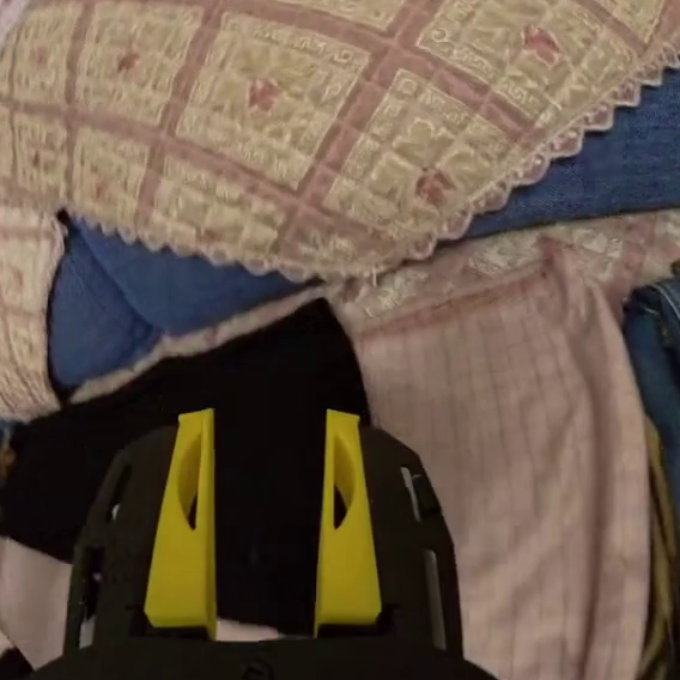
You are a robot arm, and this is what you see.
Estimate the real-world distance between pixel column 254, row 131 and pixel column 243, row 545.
39.8 centimeters
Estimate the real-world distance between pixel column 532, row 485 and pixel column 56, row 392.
94.2 centimeters
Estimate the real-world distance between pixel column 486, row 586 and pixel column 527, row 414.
13.7 centimeters
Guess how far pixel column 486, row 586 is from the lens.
19.4 centimeters
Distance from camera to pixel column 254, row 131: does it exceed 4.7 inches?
yes
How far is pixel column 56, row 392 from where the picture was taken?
63.8 centimeters
